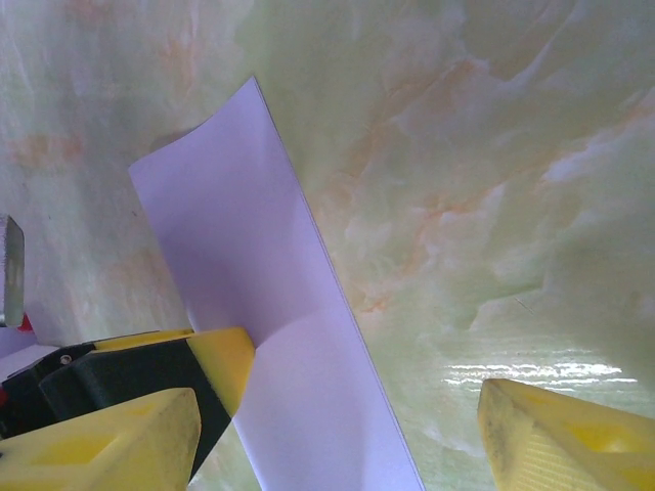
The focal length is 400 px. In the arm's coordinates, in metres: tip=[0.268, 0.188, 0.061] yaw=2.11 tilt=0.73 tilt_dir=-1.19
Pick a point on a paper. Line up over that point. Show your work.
Paper: pixel (261, 297)
Spot straight below the gripper: (438, 320)
Error right in the picture ≈ -0.087 m
Error up in the picture ≈ -0.017 m (measured in the arm's xy plane; from this camera angle, the point appears above the landing spot)
Picture right, in the arm's axes = (cos(yaw), sin(yaw)) = (cos(2.11), sin(2.11)) = (-0.513, 0.858)
Picture up, in the arm's axes = (-sin(yaw), cos(yaw)) = (-0.858, -0.513)
Move = error right × picture right + error up × picture up = -0.087 × (-0.513, 0.858) + (-0.017) × (-0.858, -0.513) = (0.059, -0.066) m
Goal = tip + move = (0.268, 0.188) + (0.059, -0.066) = (0.327, 0.122) m
Distance to move = √(0.059² + (-0.066)²) = 0.089 m
Lined up before moving (within 0.02 m)? 0.089 ≥ 0.02, so no
